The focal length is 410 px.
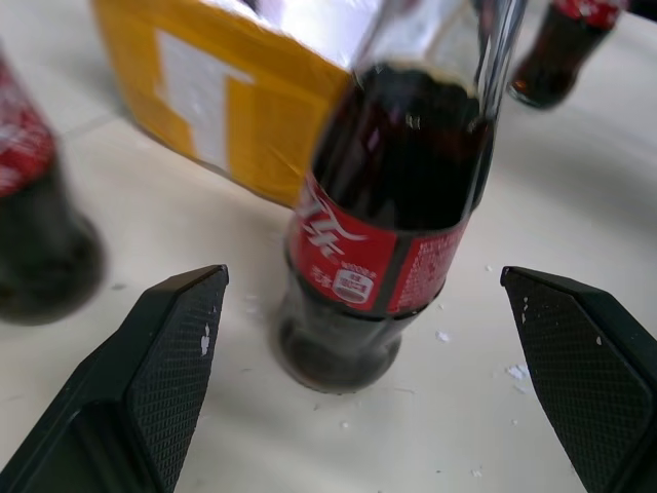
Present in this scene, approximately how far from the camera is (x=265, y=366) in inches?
7.20

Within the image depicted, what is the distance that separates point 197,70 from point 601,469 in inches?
8.15

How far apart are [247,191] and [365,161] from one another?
0.163m

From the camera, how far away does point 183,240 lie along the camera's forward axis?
219mm

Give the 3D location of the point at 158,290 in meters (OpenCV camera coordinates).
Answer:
(-0.033, 0.008, 0.079)

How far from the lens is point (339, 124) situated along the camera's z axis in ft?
0.345

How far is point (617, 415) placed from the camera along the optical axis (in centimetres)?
6.3

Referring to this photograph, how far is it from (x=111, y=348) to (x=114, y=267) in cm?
15.7

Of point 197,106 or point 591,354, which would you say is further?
point 197,106

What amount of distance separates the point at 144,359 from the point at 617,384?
7.4 centimetres

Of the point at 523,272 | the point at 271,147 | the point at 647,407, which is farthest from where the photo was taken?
the point at 271,147

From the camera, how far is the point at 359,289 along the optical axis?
4.69 inches

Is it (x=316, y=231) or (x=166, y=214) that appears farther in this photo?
(x=166, y=214)

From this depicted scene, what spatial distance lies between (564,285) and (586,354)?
0.052 ft

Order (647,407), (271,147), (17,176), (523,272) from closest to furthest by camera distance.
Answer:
(647,407) < (523,272) < (17,176) < (271,147)

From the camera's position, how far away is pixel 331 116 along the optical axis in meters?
0.111

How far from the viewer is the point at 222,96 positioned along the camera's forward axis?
7.79 inches

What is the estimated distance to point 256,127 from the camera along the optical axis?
20.3cm

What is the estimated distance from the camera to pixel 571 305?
7.6 centimetres

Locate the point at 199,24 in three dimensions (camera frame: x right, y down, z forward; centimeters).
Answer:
(-5.6, -9.7, 17.4)

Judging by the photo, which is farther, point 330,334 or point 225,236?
point 225,236

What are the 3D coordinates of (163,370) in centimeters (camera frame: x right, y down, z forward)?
(-2.7, 2.0, 6.7)

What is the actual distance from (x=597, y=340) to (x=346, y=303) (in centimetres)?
6.9
